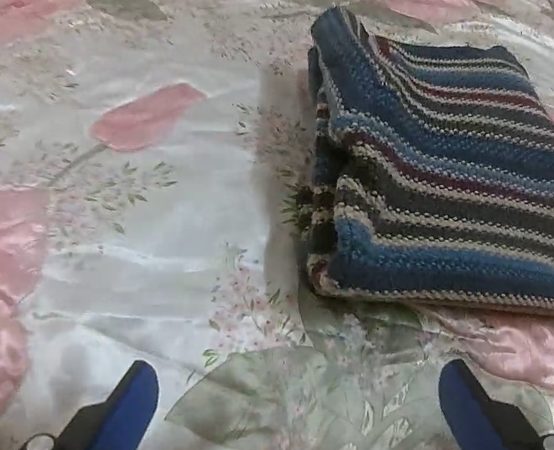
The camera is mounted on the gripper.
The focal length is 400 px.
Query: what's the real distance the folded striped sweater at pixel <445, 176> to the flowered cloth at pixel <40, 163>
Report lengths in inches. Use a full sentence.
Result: The real-world distance between the folded striped sweater at pixel <445, 176> and the flowered cloth at pixel <40, 163> is approximately 11.7 inches.
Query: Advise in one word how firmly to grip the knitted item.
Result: Gently
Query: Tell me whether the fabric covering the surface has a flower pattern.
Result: Yes, the fabric is printed with flowers.
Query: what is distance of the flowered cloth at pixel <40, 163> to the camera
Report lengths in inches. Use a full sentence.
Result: The distance from the camera to the flowered cloth at pixel <40, 163> is 10.3 inches.
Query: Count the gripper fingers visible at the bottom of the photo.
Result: There are two gripper fingers visible.
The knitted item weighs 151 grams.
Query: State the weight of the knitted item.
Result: 151 grams
